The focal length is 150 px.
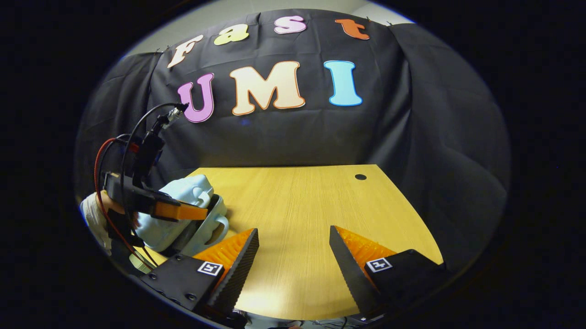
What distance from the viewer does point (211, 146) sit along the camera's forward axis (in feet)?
2.472

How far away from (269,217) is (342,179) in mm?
386

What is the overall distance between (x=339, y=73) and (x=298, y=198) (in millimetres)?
710

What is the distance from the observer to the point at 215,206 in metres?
0.389

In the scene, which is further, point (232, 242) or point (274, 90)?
point (274, 90)

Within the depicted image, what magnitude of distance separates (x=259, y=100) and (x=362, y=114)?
529mm

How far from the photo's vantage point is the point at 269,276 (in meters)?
0.255

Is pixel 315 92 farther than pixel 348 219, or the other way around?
pixel 315 92

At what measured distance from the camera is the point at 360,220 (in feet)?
1.344

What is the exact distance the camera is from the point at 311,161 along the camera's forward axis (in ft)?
2.569

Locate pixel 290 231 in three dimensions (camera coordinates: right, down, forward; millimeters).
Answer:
(-8, 211, 397)

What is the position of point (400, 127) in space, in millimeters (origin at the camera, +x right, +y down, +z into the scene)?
(644, -278, 669)

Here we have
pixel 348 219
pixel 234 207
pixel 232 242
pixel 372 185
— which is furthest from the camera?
pixel 372 185

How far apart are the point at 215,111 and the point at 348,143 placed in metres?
0.741

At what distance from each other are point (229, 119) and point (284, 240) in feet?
2.249

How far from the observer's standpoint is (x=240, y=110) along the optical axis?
66.0cm

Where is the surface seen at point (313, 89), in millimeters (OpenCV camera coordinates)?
(98, -437, 609)

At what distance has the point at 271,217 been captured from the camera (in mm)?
454

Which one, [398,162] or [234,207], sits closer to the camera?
[234,207]

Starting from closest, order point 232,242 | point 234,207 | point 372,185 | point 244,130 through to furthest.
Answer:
point 232,242 < point 234,207 < point 372,185 < point 244,130

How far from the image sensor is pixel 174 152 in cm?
76.9

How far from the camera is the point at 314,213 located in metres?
0.467

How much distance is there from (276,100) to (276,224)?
2.017 feet
